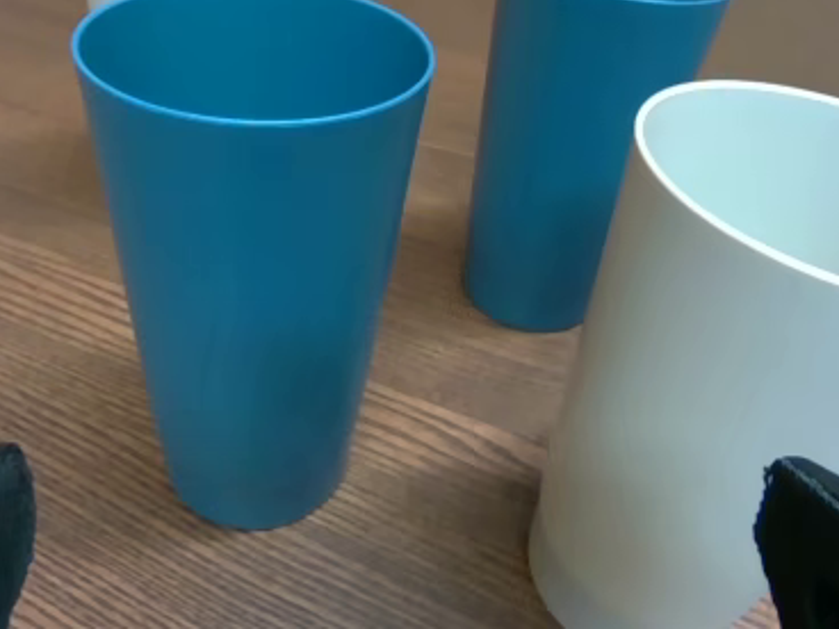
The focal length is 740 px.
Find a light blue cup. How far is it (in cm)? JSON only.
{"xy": [256, 78], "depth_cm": 23.6}
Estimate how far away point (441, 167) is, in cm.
46.8
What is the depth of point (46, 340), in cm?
31.6
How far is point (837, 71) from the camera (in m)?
0.526
